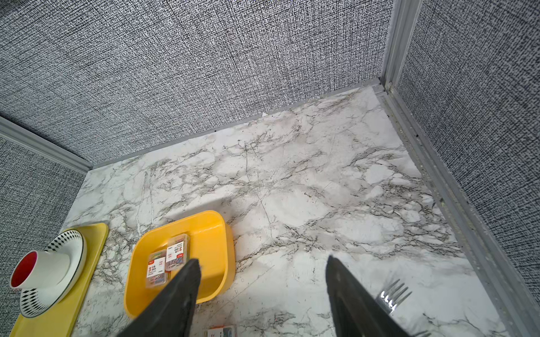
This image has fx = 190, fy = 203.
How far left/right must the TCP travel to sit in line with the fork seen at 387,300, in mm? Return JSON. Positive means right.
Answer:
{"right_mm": 208}
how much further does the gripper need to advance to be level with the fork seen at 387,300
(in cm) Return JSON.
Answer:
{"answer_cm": 12.9}
